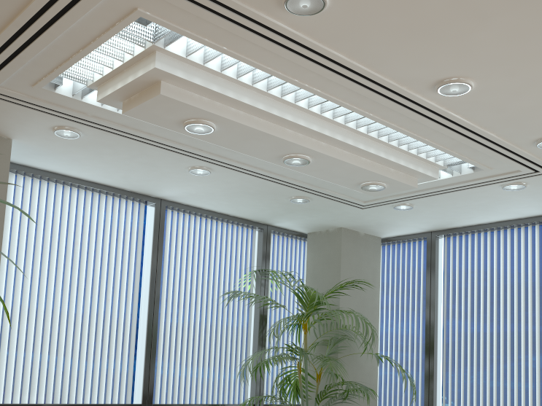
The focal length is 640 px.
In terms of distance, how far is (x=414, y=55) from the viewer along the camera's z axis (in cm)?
385

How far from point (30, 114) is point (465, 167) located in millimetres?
3704

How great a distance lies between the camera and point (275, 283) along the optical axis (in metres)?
8.37

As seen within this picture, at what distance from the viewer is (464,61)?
390 cm

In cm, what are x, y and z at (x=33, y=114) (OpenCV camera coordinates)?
(-179, -66, 489)

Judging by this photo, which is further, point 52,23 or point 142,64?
point 142,64

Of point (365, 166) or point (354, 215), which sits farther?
point (354, 215)

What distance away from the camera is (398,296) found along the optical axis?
28.1 ft

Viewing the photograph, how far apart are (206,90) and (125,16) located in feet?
2.51

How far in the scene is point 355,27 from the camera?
11.7 ft

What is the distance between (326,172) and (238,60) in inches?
67.5

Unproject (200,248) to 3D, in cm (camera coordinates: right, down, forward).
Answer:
(-83, 54, 756)

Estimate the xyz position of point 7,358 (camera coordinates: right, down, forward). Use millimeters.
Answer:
(-2494, 1466, 5843)

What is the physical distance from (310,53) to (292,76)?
0.34 metres

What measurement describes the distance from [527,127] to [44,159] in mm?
4094

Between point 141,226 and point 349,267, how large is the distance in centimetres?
273

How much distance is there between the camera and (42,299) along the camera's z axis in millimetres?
6143

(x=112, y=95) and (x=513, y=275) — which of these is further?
(x=513, y=275)

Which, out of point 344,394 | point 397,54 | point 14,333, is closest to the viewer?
point 397,54

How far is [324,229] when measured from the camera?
27.4 ft

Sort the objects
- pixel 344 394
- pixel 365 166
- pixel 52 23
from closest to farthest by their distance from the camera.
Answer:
pixel 52 23 < pixel 365 166 < pixel 344 394

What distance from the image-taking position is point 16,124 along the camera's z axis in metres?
5.10

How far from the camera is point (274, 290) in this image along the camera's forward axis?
27.2 feet
